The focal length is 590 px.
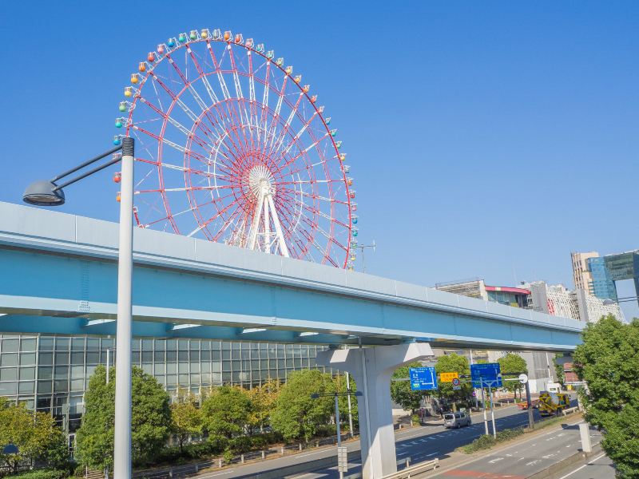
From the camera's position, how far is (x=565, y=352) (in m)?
61.5

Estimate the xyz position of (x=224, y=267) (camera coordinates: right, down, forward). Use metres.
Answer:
(-3.21, 0.96, 20.17)

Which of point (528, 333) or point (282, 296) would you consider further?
point (528, 333)

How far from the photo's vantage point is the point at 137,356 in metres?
58.6

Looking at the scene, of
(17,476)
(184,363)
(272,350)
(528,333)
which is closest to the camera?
(17,476)

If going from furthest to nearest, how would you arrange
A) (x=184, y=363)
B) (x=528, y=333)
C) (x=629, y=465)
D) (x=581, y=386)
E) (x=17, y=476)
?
1. (x=184, y=363)
2. (x=528, y=333)
3. (x=17, y=476)
4. (x=581, y=386)
5. (x=629, y=465)

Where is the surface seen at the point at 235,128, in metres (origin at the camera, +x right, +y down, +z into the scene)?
(-6.00, -7.93, 42.31)

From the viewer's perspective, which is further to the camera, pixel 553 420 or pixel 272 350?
pixel 272 350

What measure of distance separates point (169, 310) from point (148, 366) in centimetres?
4375

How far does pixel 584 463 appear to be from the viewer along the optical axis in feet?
123

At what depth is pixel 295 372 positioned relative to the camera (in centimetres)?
5922

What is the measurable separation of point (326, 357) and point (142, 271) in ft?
66.5

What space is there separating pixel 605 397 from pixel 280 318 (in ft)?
44.7

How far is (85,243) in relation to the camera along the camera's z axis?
628 inches

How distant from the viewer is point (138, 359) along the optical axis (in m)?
58.6

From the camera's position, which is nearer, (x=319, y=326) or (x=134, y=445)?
(x=319, y=326)

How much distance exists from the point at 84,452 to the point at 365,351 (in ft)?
69.6

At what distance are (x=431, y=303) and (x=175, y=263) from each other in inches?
732

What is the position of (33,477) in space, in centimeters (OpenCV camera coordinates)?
(-1889, 1572, 3934)

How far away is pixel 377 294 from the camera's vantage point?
28.7 meters

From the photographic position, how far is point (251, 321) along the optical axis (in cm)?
2145

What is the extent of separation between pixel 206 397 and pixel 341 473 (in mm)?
32499

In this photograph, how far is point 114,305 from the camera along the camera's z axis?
16812mm
